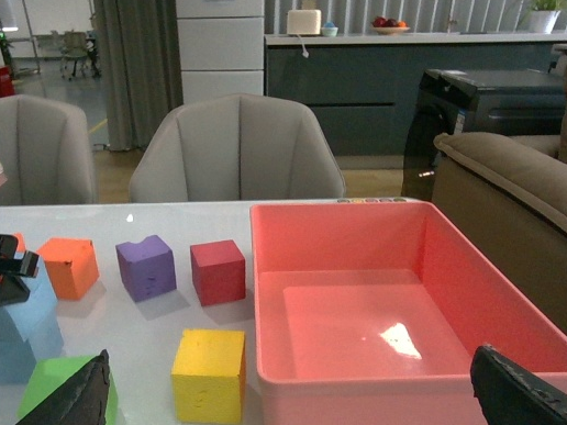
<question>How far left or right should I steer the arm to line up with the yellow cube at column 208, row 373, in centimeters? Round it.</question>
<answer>3 cm left to line up with the yellow cube at column 208, row 373.</answer>
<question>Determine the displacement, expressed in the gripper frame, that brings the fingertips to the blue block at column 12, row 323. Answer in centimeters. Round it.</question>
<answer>Measured from the fingertips in the gripper frame, the blue block at column 12, row 323 lies 22 cm left, 19 cm down and 25 cm forward.</answer>
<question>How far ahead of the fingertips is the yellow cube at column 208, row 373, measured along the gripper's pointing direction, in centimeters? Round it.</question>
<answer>Approx. 20 cm.</answer>
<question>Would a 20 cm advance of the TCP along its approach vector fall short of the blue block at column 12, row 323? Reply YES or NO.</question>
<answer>YES</answer>
